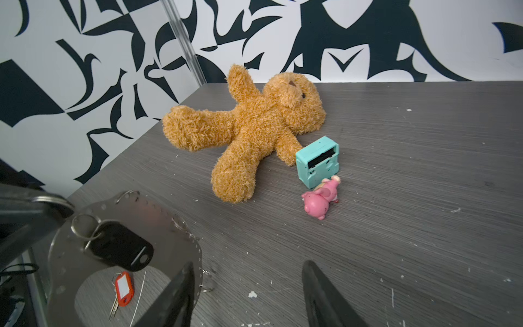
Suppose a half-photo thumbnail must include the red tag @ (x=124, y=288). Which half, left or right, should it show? left
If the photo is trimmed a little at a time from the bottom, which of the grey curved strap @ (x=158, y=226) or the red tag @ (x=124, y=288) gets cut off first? the red tag
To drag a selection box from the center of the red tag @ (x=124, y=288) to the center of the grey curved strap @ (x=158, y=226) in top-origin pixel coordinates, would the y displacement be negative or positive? negative
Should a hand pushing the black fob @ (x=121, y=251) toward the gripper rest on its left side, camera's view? yes
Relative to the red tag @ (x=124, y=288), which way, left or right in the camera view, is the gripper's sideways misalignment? right
